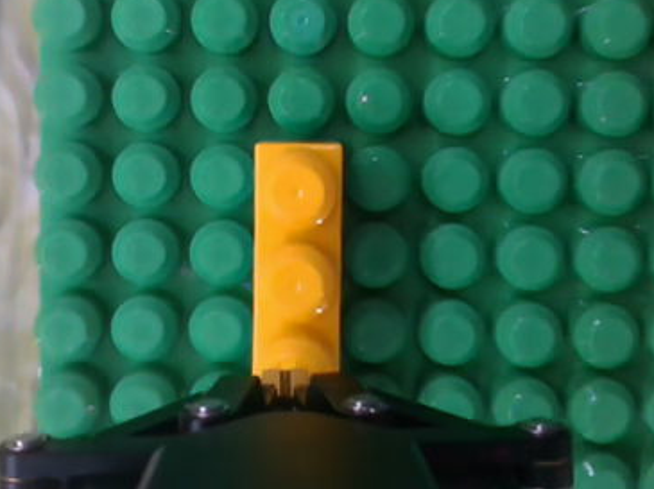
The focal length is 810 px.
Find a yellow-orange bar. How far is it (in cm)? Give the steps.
Pixel: (298, 167)
Edge pixels: (255, 258), (341, 258)
Apparent span = 341 - 255 = 86 px
Actual span ≈ 3.0 cm
Depth = focal length × actual span / apparent span = 810 × 3.0 / 86 = 28.3 cm
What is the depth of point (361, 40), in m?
0.323
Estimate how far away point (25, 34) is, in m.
0.382
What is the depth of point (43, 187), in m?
0.325
